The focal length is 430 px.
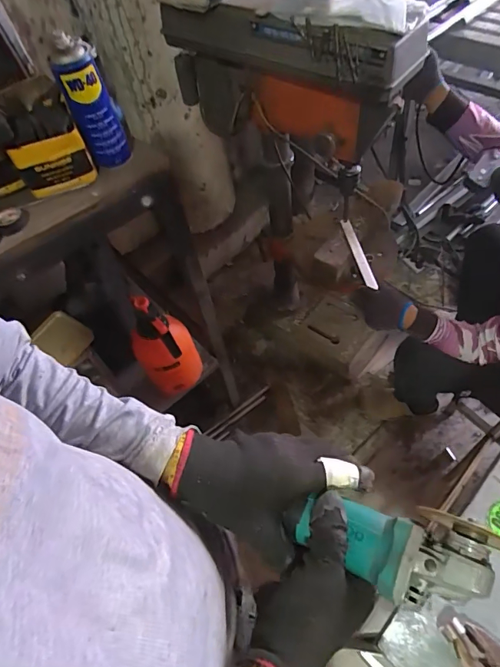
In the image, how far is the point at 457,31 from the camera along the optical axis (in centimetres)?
132.3

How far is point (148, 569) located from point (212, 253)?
6.131 feet

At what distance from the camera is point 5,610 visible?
21.3cm

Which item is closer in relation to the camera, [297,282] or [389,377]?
[389,377]

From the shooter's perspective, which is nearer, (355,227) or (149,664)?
(149,664)

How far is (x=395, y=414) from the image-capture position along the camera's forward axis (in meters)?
1.503

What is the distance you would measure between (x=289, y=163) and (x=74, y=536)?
1139 mm

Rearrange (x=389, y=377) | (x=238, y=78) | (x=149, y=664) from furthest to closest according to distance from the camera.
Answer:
(x=389, y=377)
(x=238, y=78)
(x=149, y=664)

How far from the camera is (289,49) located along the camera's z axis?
874mm

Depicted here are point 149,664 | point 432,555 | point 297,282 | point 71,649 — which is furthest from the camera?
point 297,282

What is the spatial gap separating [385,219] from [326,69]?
0.573 m

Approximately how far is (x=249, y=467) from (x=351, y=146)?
0.901m

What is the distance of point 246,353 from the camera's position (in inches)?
71.93

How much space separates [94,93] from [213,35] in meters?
0.442

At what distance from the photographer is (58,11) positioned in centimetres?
132.6

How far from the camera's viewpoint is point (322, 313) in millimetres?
1714

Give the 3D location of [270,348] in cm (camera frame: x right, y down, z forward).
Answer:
(8.9, 6.2, 177.5)

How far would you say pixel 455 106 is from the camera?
99.7 cm

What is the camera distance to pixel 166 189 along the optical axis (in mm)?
827

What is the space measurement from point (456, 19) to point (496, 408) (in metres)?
1.241

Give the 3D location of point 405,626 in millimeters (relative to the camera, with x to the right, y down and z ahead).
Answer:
(173, 324, 472)

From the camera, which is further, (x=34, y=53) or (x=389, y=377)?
(x=389, y=377)

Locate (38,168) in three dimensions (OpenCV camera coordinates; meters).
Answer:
(-0.348, -0.274, 0.723)
